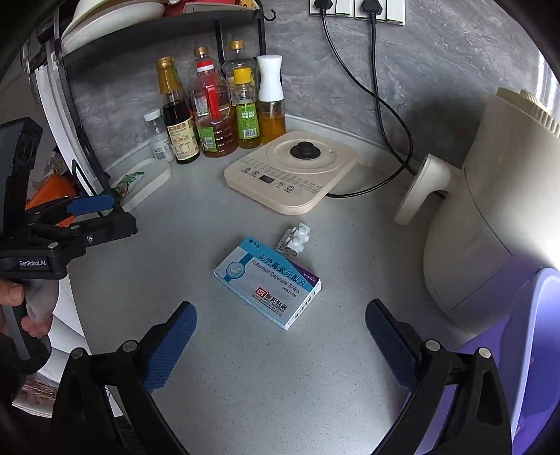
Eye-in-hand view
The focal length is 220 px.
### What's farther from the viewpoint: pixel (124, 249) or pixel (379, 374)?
Pixel (124, 249)

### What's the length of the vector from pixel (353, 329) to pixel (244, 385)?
5.1 in

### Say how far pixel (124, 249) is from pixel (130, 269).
2.0 in

